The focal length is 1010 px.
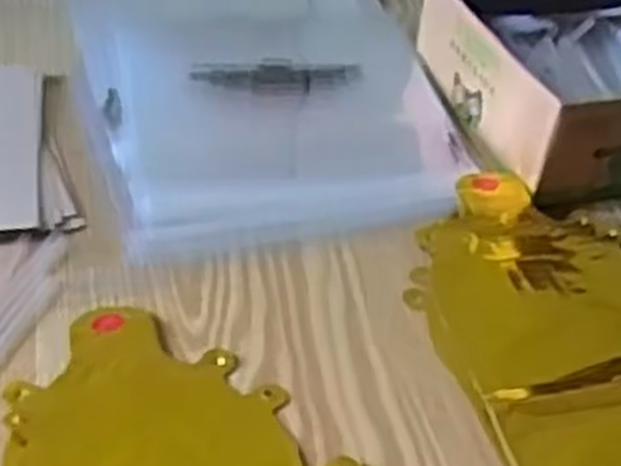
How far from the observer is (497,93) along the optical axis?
617mm

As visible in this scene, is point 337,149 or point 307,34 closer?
point 337,149

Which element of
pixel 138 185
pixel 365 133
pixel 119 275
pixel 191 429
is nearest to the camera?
pixel 191 429

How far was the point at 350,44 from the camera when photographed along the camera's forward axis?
0.746 m

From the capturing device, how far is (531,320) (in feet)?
1.717

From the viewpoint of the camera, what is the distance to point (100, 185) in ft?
1.905

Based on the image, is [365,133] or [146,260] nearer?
[146,260]

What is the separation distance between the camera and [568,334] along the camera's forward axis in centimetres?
51.8

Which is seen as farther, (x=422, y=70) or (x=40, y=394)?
(x=422, y=70)

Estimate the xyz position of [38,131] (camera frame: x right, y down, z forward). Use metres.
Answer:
(-0.168, -0.062, 0.618)

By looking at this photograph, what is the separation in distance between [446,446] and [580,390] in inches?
2.98

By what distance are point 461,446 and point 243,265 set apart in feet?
0.513

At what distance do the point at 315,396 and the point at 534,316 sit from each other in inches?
5.11

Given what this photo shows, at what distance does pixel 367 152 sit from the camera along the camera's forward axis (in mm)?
632

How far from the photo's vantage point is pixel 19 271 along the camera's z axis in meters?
0.521

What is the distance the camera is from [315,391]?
1.560ft

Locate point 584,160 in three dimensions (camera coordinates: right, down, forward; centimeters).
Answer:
(15.8, -4.2, 58.9)

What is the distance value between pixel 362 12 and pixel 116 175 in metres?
0.292

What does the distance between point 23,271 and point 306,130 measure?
21.1cm

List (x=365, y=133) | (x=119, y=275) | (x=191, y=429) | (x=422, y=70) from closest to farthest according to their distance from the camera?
(x=191, y=429), (x=119, y=275), (x=365, y=133), (x=422, y=70)

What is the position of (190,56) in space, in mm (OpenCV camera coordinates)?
(-83, -122, 696)

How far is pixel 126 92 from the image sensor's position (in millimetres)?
657

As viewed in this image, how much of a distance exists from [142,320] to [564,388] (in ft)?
0.678
